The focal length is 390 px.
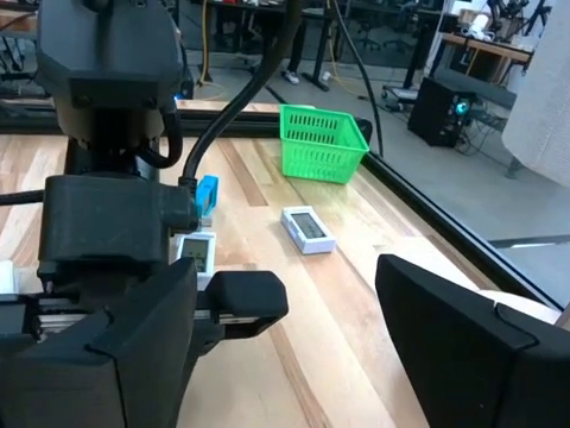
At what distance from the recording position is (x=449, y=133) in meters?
3.262

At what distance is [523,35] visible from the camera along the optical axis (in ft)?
10.696

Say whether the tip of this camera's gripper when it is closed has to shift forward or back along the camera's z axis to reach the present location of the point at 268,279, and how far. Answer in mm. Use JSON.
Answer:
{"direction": "forward", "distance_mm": 105}

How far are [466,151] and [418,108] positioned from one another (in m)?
0.553

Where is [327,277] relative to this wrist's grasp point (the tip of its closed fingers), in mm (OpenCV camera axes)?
(35, 40, 247)

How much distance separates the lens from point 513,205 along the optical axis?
2651 millimetres

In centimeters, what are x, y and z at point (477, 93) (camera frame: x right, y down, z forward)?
(150.9, -94.8, 311.3)

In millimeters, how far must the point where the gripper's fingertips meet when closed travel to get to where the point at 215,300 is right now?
108

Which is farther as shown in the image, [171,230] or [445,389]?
[171,230]

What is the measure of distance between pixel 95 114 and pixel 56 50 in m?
0.031

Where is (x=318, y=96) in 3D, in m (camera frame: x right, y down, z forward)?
(0.324, -1.150, 3.811)

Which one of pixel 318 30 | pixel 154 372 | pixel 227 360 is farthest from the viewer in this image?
pixel 318 30

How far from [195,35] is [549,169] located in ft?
13.874

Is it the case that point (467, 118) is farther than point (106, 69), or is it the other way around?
point (467, 118)

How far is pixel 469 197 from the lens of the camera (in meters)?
2.634

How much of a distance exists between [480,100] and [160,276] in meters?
3.615

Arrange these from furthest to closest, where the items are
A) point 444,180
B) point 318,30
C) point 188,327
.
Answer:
1. point 318,30
2. point 444,180
3. point 188,327

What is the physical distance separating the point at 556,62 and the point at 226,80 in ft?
13.538

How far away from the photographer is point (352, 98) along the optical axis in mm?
3996

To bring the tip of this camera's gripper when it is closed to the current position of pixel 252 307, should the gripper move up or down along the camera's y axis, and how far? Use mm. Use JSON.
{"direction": "down", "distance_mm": 30}

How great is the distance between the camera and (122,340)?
0.061 metres

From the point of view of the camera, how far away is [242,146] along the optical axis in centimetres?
58.3

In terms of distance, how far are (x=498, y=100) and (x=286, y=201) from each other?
10.511ft

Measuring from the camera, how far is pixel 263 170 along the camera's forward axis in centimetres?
52.6

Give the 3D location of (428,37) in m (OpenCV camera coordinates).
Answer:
(1.592, -1.975, 4.394)

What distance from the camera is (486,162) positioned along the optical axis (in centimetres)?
327.9
